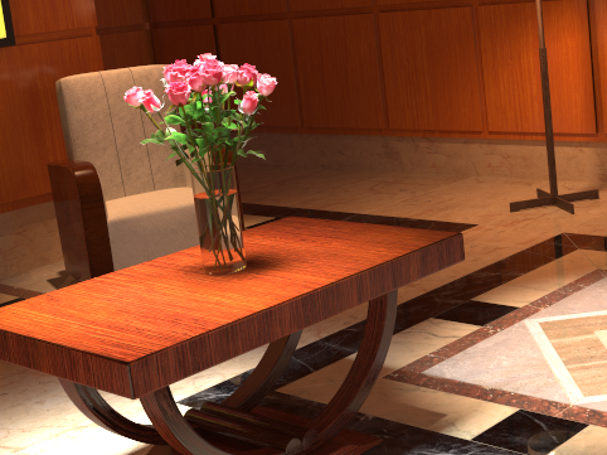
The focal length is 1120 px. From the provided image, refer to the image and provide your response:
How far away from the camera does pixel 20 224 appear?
574 centimetres

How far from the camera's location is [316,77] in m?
7.58

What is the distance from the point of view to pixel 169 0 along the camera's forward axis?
336 inches

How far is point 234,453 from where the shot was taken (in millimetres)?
2921

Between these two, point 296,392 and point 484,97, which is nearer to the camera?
point 296,392

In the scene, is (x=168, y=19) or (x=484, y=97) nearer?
(x=484, y=97)

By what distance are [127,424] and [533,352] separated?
1.39 metres

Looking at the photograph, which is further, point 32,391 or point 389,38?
point 389,38

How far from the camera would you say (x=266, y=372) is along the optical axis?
11.3ft

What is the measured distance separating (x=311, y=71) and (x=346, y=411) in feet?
15.5

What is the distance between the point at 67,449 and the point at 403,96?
4124mm

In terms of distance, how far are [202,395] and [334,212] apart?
2.68 meters

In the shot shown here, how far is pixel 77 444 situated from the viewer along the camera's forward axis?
3.47 meters

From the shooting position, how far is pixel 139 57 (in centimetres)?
872

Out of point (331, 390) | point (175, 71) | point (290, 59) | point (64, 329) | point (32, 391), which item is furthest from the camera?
point (290, 59)

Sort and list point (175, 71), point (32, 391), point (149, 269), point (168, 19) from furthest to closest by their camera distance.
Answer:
1. point (168, 19)
2. point (32, 391)
3. point (149, 269)
4. point (175, 71)

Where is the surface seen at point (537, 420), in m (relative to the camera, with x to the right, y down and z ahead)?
(0.67, 0.55, 3.18)

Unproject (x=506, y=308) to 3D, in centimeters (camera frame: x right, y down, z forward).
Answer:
(77, 31, 421)

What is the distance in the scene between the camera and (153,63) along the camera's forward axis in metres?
8.85

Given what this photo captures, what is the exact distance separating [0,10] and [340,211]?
2094 mm

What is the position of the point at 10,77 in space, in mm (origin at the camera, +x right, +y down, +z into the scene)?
(-1431, -740, 5588)

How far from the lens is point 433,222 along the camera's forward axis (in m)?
5.75

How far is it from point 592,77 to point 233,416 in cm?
361
